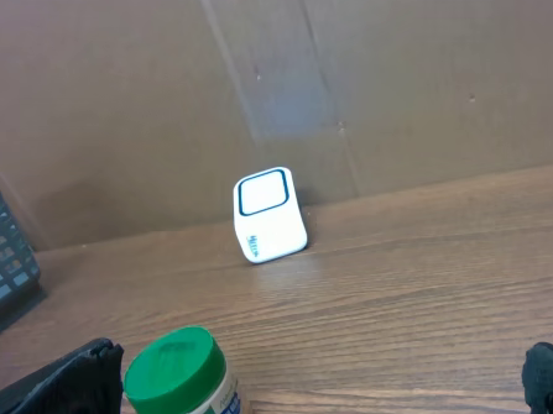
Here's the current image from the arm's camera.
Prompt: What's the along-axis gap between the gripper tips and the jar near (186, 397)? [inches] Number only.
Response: 4.4

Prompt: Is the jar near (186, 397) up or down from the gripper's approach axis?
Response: down

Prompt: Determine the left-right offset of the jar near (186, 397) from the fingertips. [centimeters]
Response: left 9.5

